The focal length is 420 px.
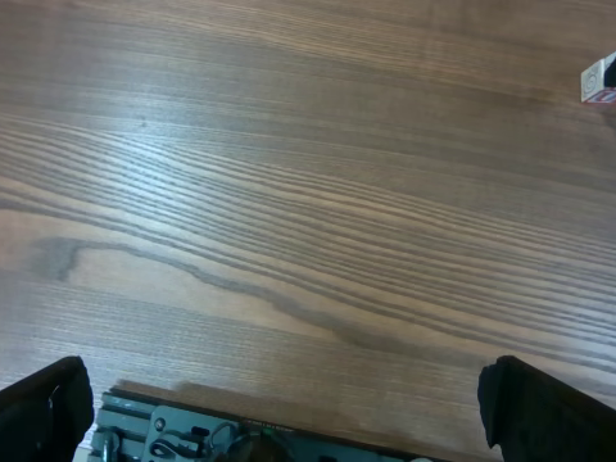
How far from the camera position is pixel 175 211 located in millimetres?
398

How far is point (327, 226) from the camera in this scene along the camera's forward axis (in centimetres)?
39.9

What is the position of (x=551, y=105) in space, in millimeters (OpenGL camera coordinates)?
(239, 123, -415)

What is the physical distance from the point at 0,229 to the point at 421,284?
1.346ft

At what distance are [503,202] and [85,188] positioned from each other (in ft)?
1.331

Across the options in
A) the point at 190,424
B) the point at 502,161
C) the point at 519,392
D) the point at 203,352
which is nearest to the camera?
the point at 519,392

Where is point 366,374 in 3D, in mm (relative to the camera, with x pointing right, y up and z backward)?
(53, -131, -384)

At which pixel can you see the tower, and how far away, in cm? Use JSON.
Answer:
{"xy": [602, 87], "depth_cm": 38.2}

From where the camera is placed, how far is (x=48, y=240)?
393 mm

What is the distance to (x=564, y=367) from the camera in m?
0.387

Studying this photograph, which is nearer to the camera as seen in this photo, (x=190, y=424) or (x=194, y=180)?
(x=190, y=424)

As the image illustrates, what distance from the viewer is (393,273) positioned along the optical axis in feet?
1.295

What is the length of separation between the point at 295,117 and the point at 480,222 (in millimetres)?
204

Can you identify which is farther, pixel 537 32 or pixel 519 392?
pixel 537 32

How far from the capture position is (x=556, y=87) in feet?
1.369

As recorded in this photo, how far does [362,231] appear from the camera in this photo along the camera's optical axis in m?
0.399

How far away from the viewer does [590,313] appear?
393 millimetres

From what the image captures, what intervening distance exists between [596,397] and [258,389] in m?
0.307
